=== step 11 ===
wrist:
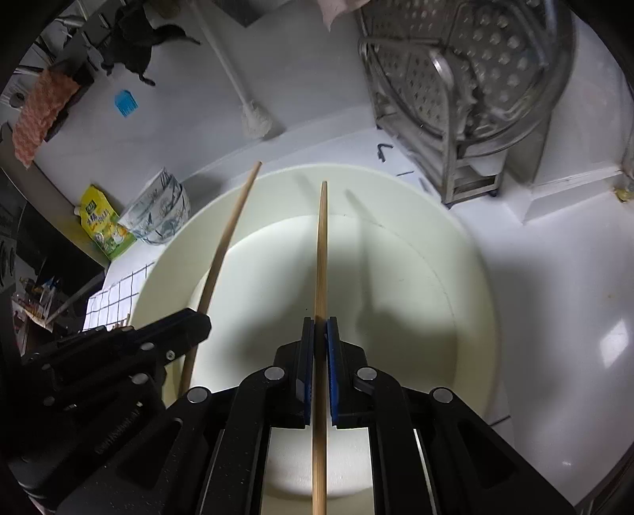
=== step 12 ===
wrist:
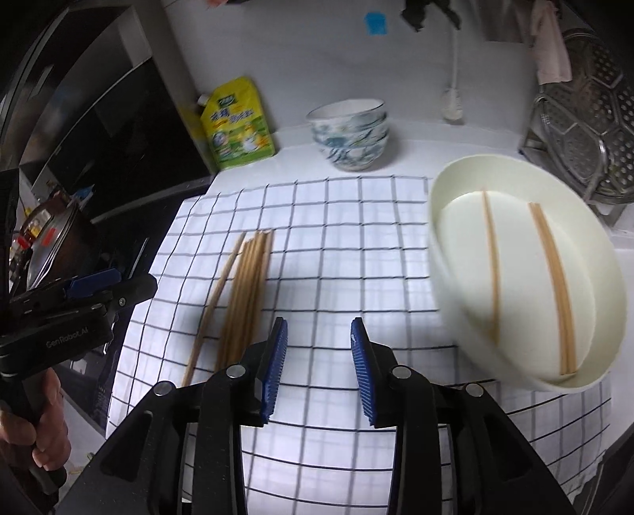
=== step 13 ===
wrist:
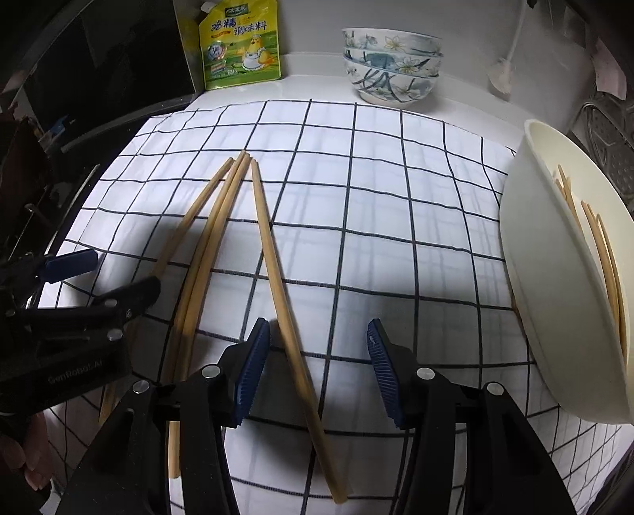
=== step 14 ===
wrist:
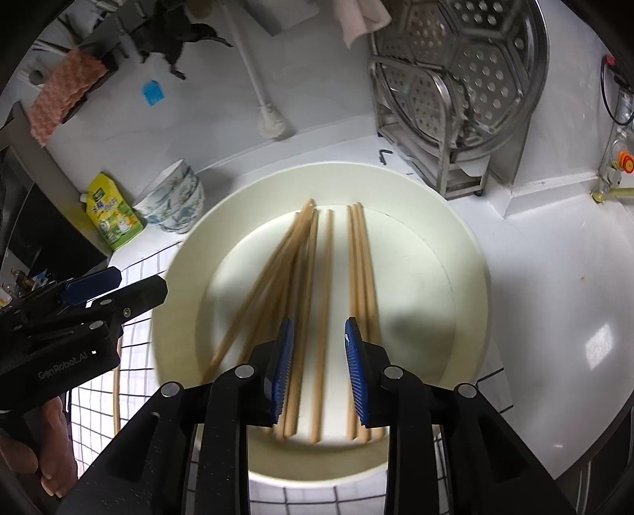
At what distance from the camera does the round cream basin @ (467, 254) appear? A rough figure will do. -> About 7 inches.
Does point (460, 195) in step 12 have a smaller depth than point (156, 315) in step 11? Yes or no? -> No.
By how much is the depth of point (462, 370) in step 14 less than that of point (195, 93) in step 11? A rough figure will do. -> 5 inches.
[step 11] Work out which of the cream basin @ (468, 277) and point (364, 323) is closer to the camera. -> The cream basin @ (468, 277).
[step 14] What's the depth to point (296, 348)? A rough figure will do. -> About 8 inches.
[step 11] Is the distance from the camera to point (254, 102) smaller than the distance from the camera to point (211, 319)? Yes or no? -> No.
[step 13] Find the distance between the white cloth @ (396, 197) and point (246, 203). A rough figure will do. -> About 4 inches.
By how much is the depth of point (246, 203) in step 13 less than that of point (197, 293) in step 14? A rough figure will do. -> 4 inches.
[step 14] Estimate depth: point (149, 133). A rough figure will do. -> About 13 inches.
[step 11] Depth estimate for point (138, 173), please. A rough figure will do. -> About 14 inches.
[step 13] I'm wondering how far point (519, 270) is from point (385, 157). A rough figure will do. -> About 6 inches.
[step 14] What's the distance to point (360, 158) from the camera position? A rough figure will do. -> About 15 inches.
